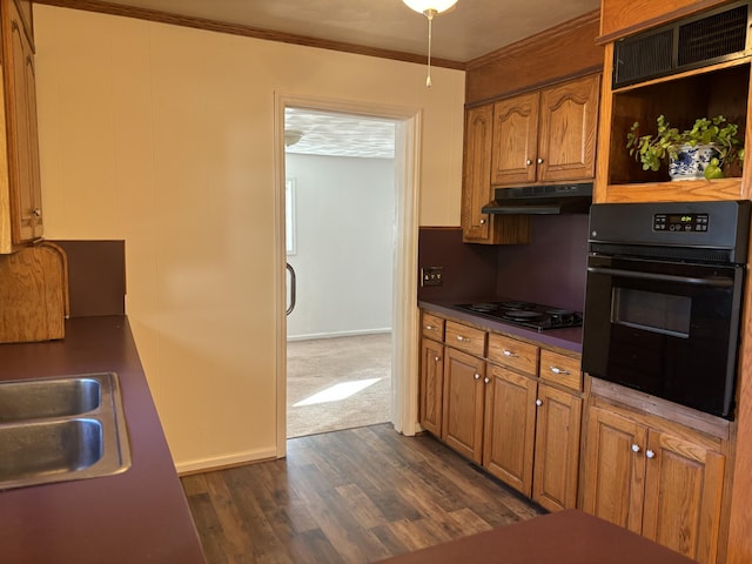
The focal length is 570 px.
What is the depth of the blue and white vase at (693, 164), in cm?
202.3
